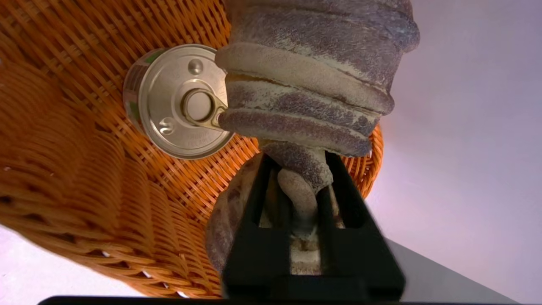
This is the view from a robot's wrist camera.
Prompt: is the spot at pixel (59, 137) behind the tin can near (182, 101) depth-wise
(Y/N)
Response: N

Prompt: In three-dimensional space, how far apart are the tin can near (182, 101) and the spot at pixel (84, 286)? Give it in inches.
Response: 5.9in

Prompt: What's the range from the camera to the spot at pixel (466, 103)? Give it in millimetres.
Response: 207mm

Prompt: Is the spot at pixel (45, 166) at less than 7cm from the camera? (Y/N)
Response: N

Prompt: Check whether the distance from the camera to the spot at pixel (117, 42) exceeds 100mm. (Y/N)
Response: Y

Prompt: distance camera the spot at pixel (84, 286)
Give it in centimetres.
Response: 19.0cm

